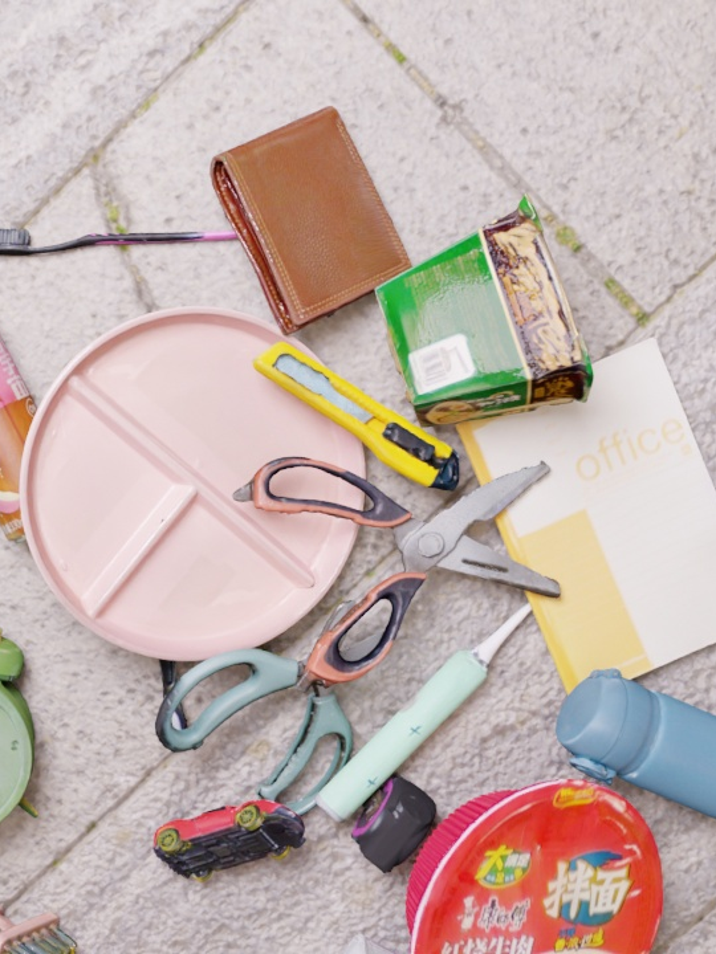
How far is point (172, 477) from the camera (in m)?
0.775
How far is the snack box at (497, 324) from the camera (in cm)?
75.0
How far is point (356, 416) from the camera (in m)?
0.765
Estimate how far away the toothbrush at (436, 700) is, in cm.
82.2
